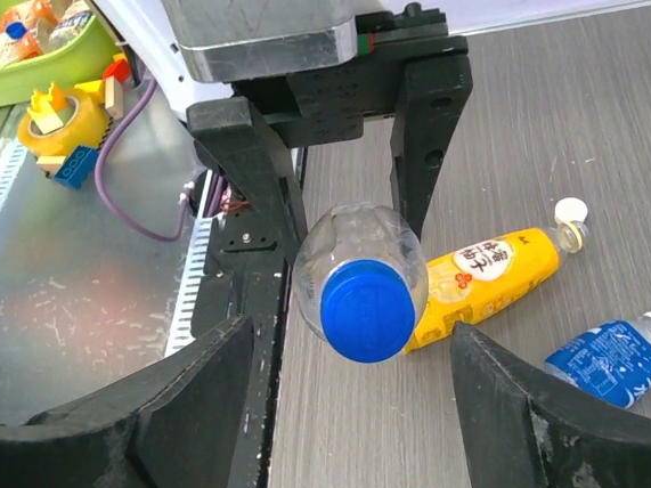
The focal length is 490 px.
1. From the camera's view, the space between the white cap @ <571, 208> and the blue cap @ <367, 310> lies on which side of the blue cap @ <367, 310>, left or right?
right
2. If this photo were mirrored left-to-right, would the blue cap @ <367, 310> then appear to the right of the yellow plastic bottle @ <481, 276>?
yes
3. If the blue cap @ <367, 310> and the white cap @ <571, 208> were towed in a line straight toward the camera, would the white cap @ <571, 208> be in front?
no
4. Stitching this image onto the right end of a panorama, would the yellow plastic bottle @ <481, 276> sit nearer the stitch line than the far edge?
no
5. Is the claim 'the yellow plastic bottle @ <481, 276> is nearer the camera than the blue cap @ <367, 310>' true?
no
6. Suppose someone pokes the white cap @ <571, 208> so it slides left in the picture; does it go toward the centre or away from the centre of the frame?
toward the centre
